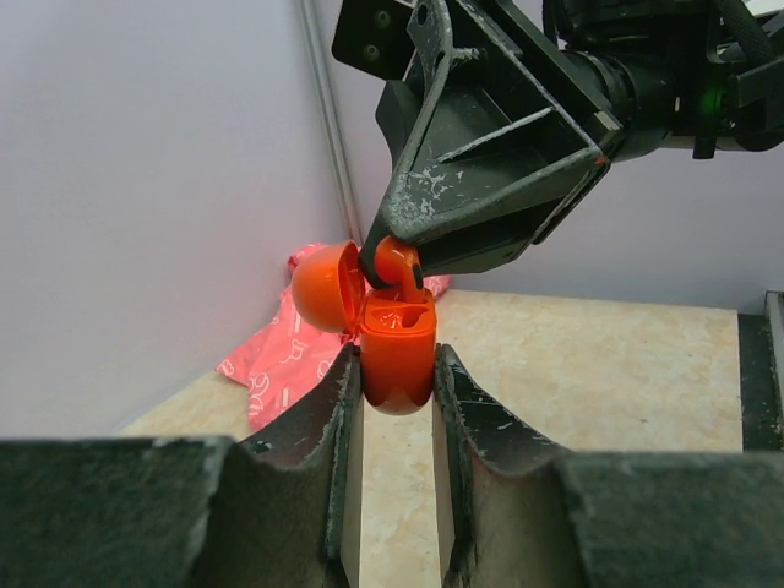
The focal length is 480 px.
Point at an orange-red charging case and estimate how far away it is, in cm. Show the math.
Location: (393, 319)
Opposite edges: (342, 243), (407, 412)
Apparent size = √((407 - 342)² + (412 - 243)²) = 181 px
Actual size ≈ 4.8 cm
Distance = focal length · actual size / apparent size = 480 · 4.8 / 181 = 12.7 cm
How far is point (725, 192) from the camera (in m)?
0.653
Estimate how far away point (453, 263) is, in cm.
17.0
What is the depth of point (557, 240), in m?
0.804
